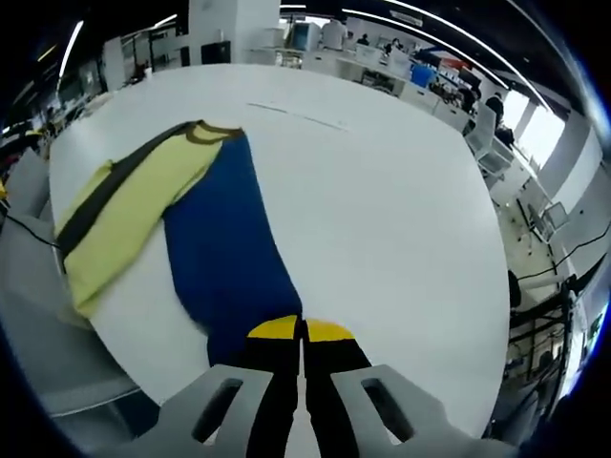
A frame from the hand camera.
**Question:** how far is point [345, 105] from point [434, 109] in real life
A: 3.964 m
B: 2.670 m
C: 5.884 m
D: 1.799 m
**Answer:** D

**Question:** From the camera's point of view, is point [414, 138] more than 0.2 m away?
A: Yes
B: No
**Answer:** A

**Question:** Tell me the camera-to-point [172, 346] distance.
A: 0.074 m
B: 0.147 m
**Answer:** B

